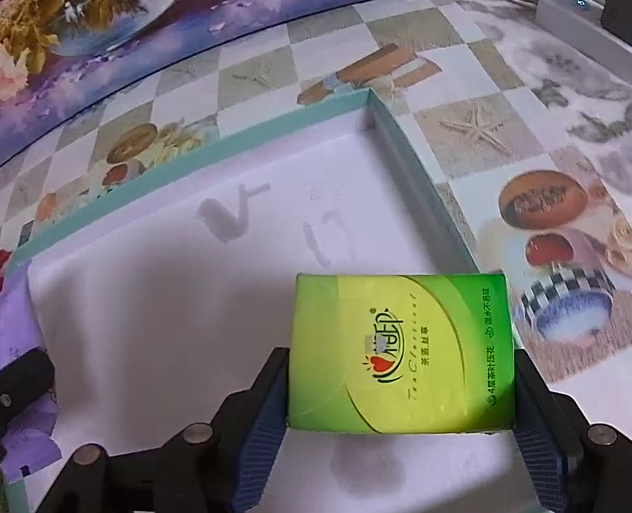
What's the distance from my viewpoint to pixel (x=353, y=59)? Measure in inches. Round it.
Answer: 11 in
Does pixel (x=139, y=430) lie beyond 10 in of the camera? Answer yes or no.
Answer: no
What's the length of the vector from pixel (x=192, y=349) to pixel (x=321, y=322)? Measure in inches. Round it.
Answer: 5 in
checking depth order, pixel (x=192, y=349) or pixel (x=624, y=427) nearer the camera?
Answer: pixel (x=624, y=427)
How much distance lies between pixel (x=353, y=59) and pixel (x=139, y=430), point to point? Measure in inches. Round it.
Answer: 11 in
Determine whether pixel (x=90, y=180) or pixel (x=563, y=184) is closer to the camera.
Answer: pixel (x=563, y=184)
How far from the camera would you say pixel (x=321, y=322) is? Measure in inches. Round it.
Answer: 4 in
